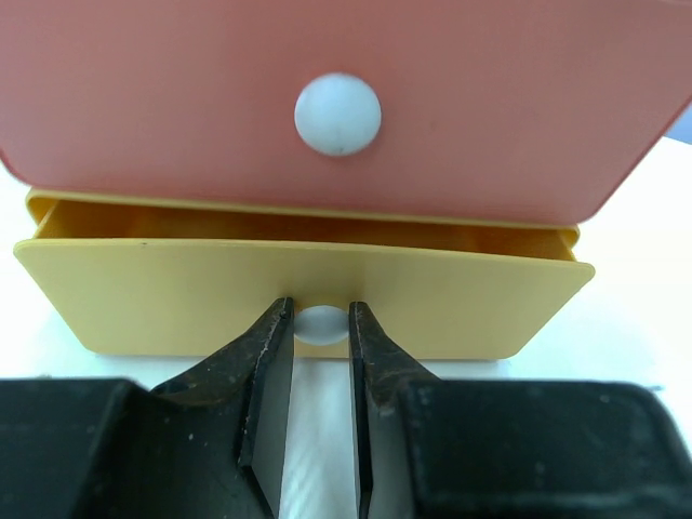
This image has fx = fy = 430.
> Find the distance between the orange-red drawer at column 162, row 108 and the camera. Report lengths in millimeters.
101
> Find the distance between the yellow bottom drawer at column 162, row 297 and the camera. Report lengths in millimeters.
141
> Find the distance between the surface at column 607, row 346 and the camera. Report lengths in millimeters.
209
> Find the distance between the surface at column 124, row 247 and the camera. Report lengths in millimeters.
124
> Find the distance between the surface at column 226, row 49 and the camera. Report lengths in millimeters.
91
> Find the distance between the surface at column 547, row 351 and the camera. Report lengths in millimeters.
202
